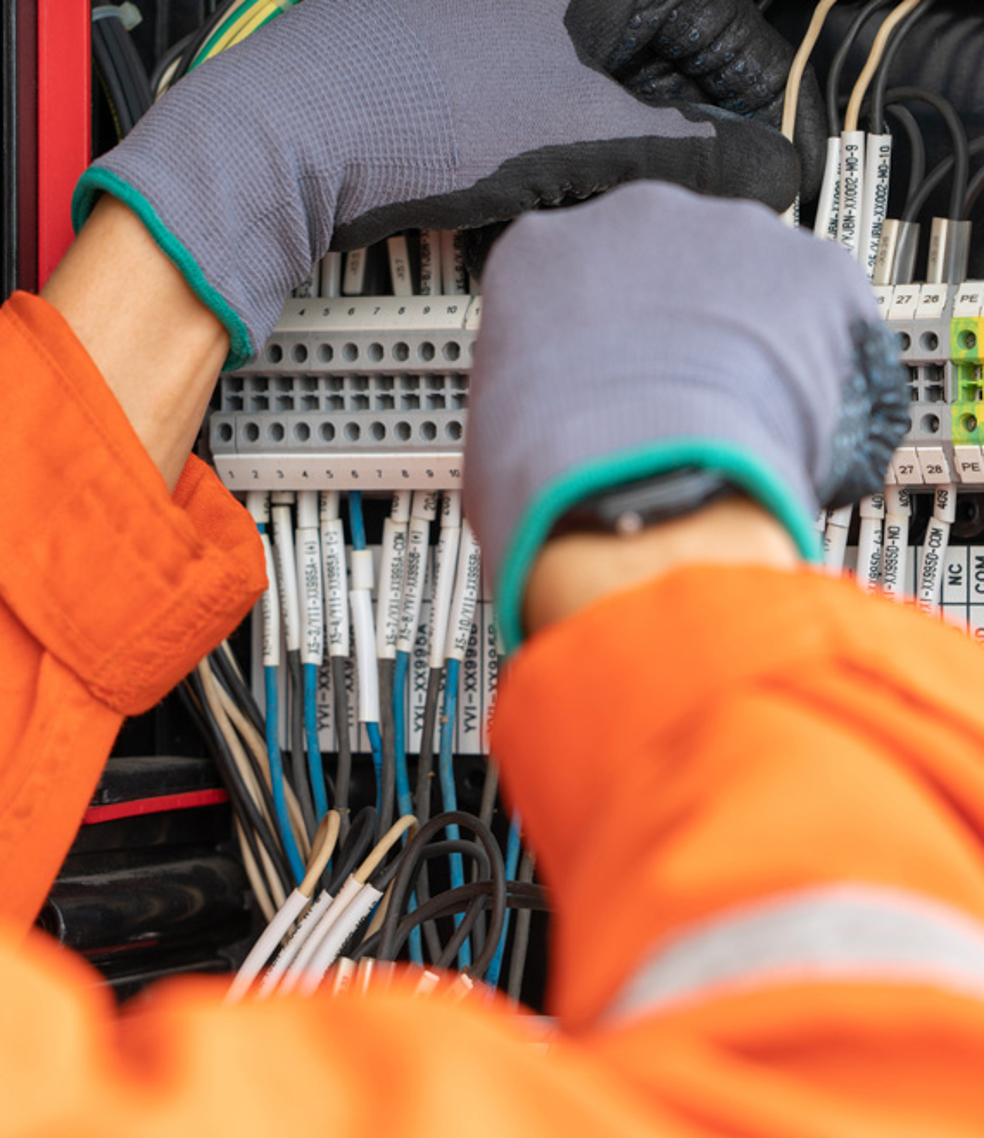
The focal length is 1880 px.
**Question:** Set the gripper width for the beige cable @ <242, 771>: how wide is it, in m?
**Answer:** 0.003 m.

**Question:** Let's figure out how wide the blue wire @ <451, 788> is. Give it in m.
**Answer:** 0.003 m.

**Question:** How far does the camera sit from the gray terminal block @ <351, 398>, in m?
**Answer:** 0.447 m.

